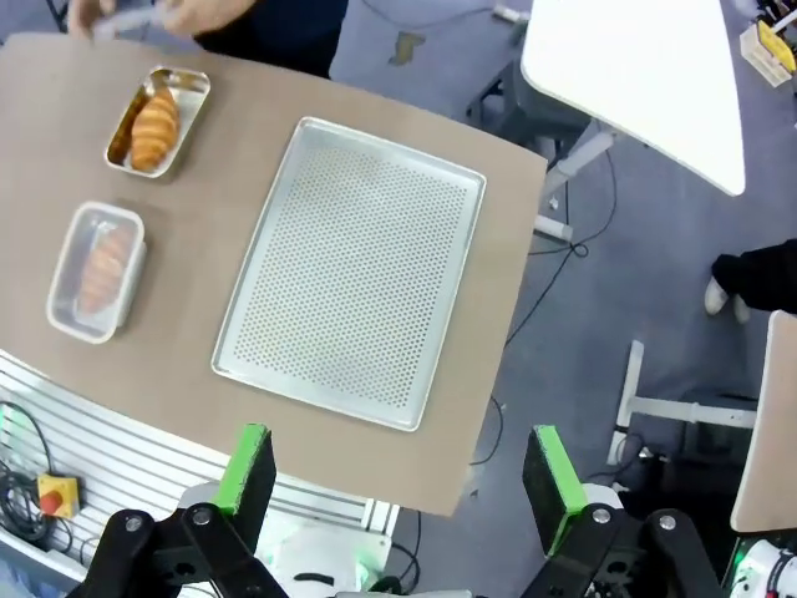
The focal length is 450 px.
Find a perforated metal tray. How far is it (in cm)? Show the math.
Location: (336, 318)
Edge pixels: (311, 403), (393, 144)
Size in pixels = √((393 − 311)² + (403 − 144)²) = 272 px
Actual size ≈ 40.8 cm
Distance = focal length × actual size ÷ size in pixels = 450 × 40.8 ÷ 272 = 67.5 cm
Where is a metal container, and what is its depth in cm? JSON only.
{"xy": [189, 86], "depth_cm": 61.7}
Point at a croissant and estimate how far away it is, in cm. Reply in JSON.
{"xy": [156, 125], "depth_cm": 58.0}
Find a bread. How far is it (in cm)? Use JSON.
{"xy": [103, 270], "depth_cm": 58.6}
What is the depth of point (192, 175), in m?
0.62
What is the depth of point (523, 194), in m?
0.70
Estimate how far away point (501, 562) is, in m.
1.52
